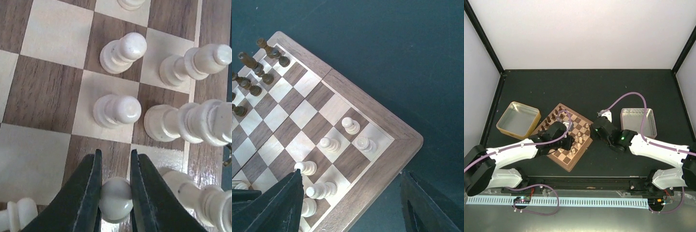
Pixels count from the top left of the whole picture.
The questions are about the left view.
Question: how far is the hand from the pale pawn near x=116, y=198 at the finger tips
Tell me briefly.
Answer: 0.011m away.

